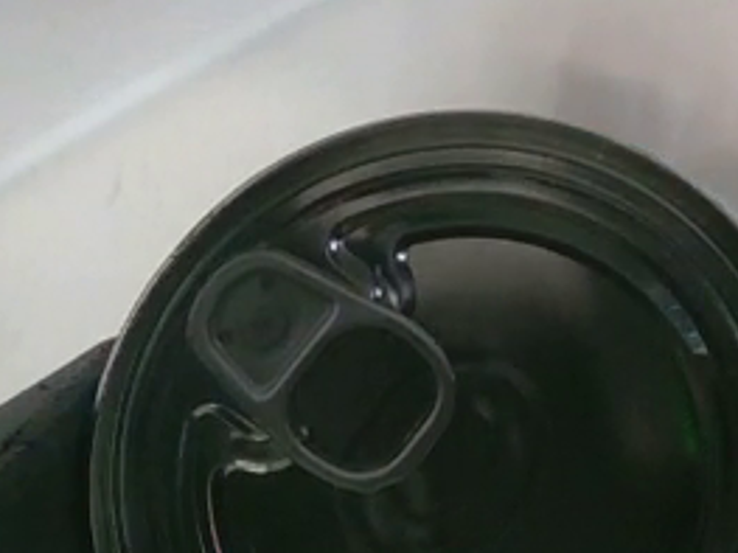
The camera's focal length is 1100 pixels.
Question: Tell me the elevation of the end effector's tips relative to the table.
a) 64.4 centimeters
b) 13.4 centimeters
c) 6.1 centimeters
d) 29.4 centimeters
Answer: d)

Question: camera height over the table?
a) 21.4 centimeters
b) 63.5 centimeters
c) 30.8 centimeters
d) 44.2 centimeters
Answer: d)

